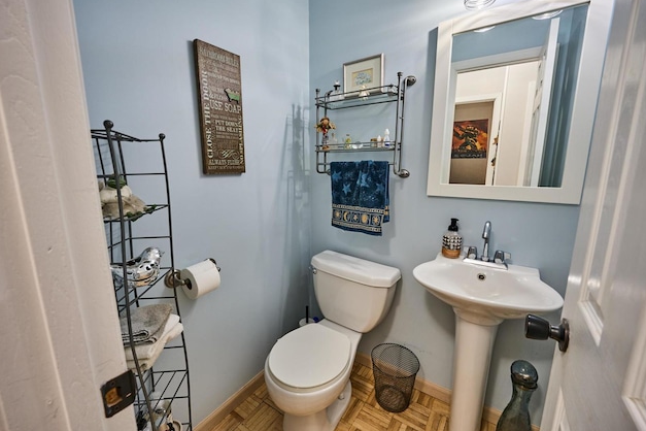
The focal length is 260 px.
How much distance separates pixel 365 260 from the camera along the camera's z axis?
1.66 m

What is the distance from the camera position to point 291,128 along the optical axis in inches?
65.1

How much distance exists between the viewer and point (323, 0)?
1605 millimetres

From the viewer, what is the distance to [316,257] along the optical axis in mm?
1650

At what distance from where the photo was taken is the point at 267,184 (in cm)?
154

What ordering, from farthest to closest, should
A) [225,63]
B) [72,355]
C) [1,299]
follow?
[225,63] → [72,355] → [1,299]

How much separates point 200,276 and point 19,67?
933 millimetres

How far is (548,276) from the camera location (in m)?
1.16

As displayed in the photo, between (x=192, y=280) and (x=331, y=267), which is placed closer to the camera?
(x=192, y=280)

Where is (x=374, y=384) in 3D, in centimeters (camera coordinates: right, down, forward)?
(32, 104, 164)

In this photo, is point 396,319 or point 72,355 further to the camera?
point 396,319

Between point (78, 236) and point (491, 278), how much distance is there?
1412 mm

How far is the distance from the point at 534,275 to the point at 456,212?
1.35 ft

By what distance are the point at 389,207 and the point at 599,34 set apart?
1040 millimetres

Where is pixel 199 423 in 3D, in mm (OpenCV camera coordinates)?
(-621, 1040, 1317)

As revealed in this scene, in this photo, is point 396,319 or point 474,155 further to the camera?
point 396,319

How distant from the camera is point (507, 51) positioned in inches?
46.6

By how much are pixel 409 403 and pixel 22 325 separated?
175 centimetres

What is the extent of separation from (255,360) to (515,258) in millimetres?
1523

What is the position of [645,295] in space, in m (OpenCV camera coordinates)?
(0.37, 0.09, 0.30)

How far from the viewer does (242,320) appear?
149 cm

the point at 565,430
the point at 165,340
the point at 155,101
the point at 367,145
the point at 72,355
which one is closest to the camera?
the point at 72,355

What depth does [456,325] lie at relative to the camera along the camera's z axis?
1251 millimetres
